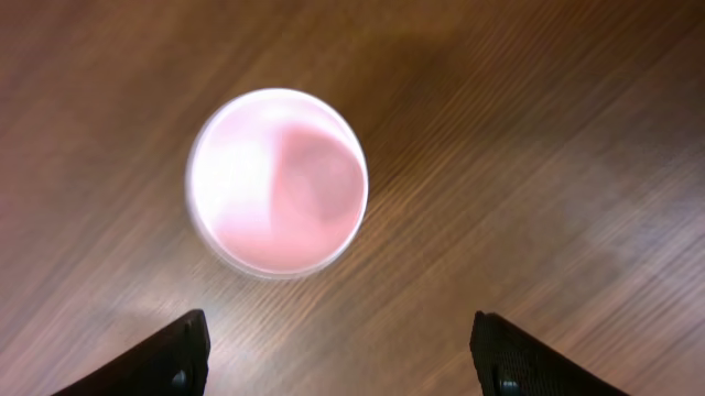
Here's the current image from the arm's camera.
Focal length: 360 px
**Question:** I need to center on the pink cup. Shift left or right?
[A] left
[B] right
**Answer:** A

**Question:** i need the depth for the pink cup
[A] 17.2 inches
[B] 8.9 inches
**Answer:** B

